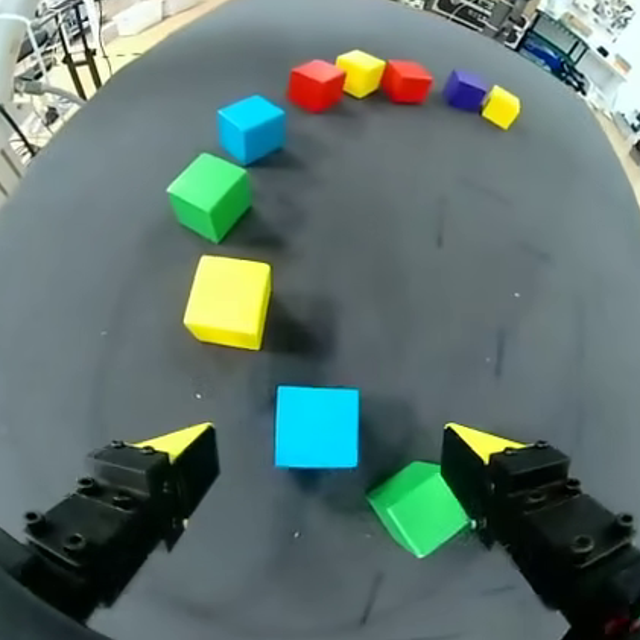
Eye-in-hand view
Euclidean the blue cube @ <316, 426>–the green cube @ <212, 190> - 113 mm
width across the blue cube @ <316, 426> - 30 mm
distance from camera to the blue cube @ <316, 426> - 111 mm
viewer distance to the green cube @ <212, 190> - 134 mm
